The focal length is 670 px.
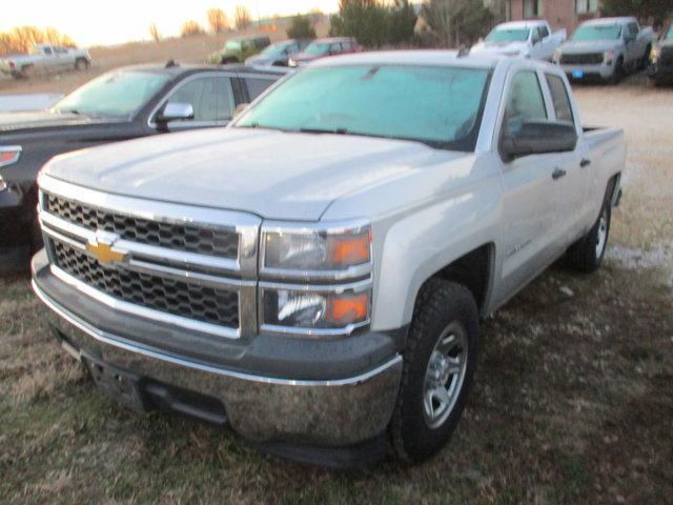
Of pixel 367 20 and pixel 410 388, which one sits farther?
pixel 367 20

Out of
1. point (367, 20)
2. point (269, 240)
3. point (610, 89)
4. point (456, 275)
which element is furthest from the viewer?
point (367, 20)

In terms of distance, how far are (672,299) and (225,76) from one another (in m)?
4.41

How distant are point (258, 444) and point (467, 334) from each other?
1.12 meters

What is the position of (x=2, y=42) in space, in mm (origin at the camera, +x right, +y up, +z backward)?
(-27687, 17397, -55812)

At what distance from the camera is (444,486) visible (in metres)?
2.85

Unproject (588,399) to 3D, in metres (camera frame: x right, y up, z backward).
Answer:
(1.34, -0.78, -3.58)

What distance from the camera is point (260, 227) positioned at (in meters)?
2.29

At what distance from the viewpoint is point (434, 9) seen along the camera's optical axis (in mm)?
36719

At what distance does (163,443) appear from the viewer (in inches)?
122

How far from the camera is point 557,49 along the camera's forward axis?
21.4 m

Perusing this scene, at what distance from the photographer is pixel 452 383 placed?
122 inches

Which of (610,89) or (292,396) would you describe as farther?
(610,89)

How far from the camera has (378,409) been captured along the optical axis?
8.00ft

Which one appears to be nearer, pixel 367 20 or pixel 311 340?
pixel 311 340

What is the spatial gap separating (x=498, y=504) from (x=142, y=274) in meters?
1.71

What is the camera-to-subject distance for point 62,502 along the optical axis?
271 cm

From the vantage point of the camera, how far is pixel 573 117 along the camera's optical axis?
474 cm

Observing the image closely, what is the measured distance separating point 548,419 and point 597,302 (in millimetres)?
1870

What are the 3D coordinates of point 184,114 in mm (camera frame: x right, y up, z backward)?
(-1247, 1135, -5523)

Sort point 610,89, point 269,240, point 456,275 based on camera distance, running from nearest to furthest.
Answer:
point 269,240 < point 456,275 < point 610,89

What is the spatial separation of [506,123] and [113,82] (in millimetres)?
4379

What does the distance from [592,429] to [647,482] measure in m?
0.42
